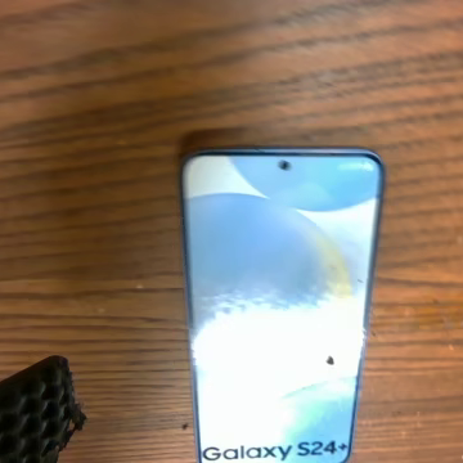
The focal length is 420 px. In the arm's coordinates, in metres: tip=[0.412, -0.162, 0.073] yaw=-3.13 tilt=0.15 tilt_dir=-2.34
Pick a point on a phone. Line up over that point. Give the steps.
Phone: at (282, 203)
Spot straight below the gripper: (254, 258)
Gap right in the image ~ 0.010 m
Gap up in the image ~ 0.021 m
Image right, in the arm's axes = (cos(yaw), sin(yaw)) = (cos(-3.13), sin(-3.13)) = (-1.000, -0.012)
Image up, in the arm's axes = (-sin(yaw), cos(yaw)) = (0.012, -1.000)
Move = gap right * image right + gap up * image up = 0.010 * (-1.000, -0.012) + 0.021 * (0.012, -1.000) = (-0.010, -0.021) m
Target = tip + move = (0.412, -0.162) + (-0.010, -0.021) = (0.402, -0.183) m
Length of the move = sqrt((-0.010)**2 + (-0.021)**2) = 0.023 m
Lined up to begin with (within 0.02 m)? 0.023 >= 0.02, so no
